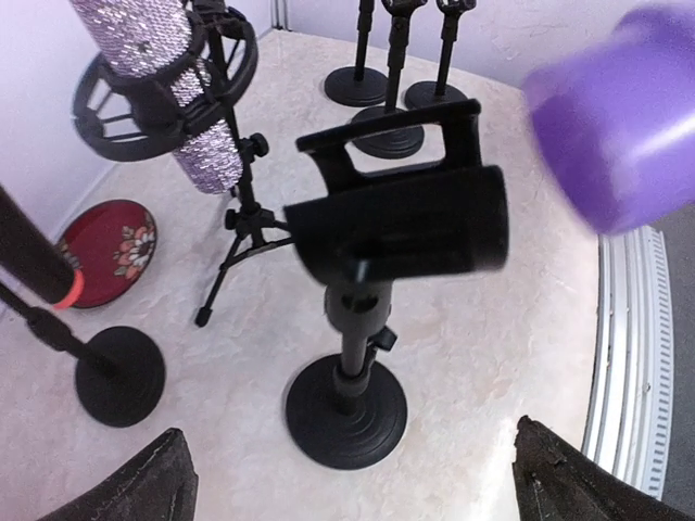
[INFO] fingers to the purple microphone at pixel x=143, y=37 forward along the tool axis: 8 cm
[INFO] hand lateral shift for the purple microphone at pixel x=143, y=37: 8 cm left
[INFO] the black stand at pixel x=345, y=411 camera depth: 32 cm
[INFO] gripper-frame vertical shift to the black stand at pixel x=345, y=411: 17 cm down
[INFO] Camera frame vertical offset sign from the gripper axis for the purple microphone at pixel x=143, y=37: up
